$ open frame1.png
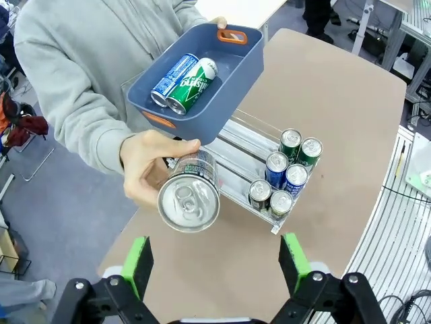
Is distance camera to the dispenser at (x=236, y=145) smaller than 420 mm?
No
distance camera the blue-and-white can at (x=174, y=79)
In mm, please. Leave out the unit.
490
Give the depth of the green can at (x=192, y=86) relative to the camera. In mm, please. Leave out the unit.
475
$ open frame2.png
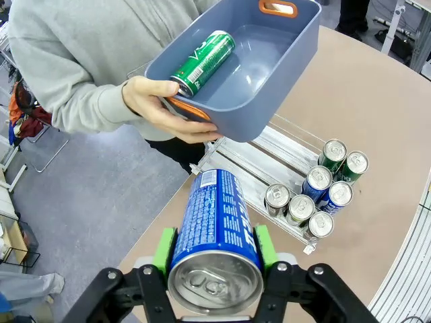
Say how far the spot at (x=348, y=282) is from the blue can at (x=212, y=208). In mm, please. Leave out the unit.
536
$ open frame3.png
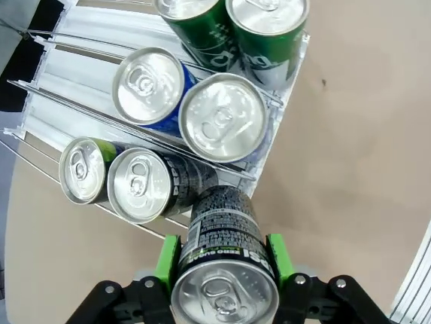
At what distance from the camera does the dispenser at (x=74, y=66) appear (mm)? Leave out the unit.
336
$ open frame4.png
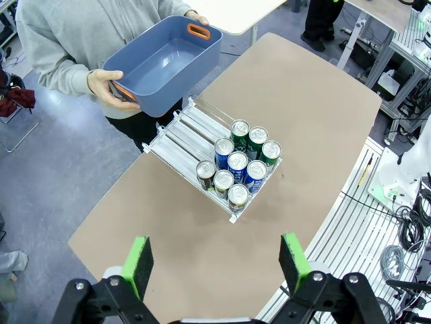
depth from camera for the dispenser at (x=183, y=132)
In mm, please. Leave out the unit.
800
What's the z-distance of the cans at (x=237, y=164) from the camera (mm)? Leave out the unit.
605
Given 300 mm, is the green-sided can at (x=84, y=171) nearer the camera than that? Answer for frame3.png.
Yes
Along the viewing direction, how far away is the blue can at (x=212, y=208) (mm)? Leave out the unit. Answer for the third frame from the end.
142
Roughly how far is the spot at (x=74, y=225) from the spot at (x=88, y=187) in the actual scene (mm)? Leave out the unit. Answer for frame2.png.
337
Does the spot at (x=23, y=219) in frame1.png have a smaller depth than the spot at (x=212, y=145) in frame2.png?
No
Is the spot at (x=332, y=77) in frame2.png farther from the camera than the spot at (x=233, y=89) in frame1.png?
Yes
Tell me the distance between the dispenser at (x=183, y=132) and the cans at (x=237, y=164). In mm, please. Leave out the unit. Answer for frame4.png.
276
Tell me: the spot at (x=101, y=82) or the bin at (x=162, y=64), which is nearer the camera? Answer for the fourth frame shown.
spot at (x=101, y=82)
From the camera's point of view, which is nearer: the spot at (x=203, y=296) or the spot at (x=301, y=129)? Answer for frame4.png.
spot at (x=203, y=296)
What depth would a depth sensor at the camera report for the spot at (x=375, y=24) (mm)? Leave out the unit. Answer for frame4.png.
2381
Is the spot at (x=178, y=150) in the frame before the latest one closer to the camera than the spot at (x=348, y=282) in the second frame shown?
Yes
